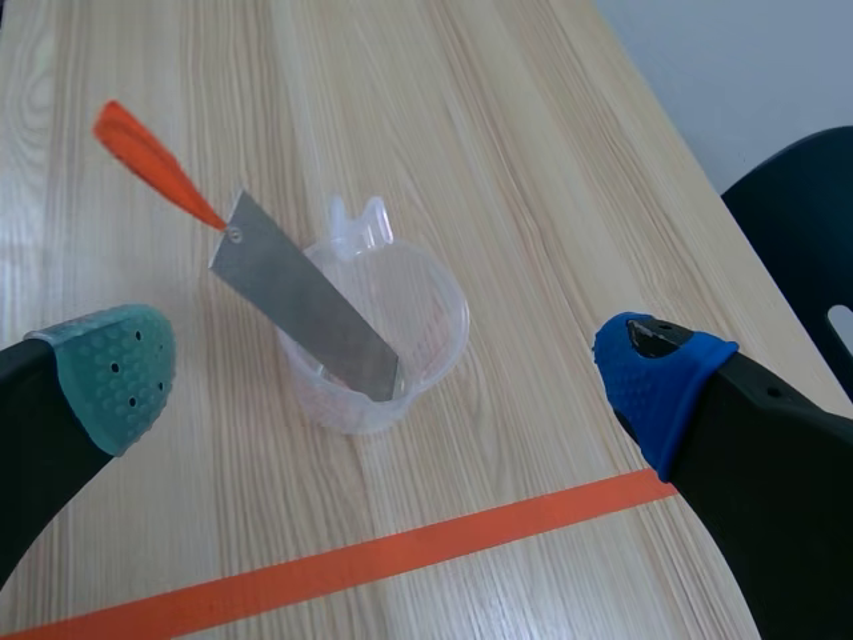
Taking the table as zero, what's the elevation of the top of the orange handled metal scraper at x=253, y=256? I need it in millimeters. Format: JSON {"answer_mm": 166}
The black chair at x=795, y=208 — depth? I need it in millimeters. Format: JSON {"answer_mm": 551}
